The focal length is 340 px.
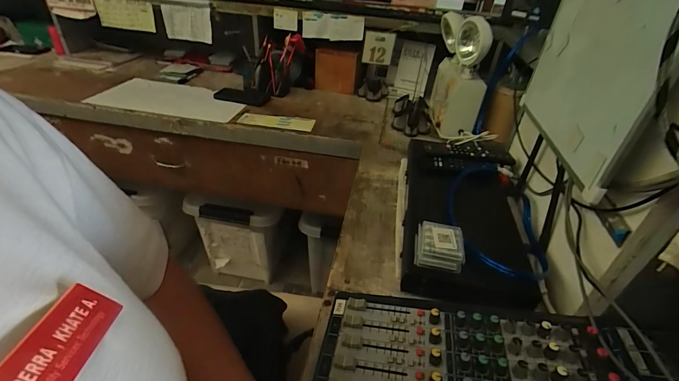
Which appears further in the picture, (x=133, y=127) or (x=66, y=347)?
(x=133, y=127)

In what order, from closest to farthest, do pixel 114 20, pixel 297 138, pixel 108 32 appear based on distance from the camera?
pixel 297 138 → pixel 114 20 → pixel 108 32

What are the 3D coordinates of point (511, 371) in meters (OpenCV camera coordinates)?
(0.172, 0.182, 0.336)

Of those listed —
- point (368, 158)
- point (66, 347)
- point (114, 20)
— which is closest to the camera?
point (66, 347)

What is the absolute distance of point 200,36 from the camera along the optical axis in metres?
1.157

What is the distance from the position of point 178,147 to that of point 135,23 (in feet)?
1.721

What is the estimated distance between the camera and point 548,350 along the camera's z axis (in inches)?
13.64

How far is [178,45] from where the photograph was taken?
1.248 m

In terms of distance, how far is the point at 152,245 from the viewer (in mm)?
281

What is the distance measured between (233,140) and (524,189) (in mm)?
746

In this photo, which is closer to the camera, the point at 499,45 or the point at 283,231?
the point at 499,45

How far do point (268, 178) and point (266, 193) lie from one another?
6.5cm

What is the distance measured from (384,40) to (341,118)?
279 millimetres

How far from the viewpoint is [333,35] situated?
1057 mm

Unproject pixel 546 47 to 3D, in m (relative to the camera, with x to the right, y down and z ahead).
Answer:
(0.393, -0.272, 0.637)

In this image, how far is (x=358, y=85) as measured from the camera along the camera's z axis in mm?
1196

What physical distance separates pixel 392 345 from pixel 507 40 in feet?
3.171

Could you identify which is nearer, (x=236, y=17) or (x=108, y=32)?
(x=236, y=17)

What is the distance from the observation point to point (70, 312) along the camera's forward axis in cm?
13.1

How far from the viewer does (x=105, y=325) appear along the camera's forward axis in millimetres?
138

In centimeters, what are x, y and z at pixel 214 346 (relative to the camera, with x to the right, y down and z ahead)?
(-10.7, 13.4, 28.8)

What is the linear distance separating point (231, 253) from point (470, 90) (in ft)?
3.600

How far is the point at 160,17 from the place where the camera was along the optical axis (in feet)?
3.755
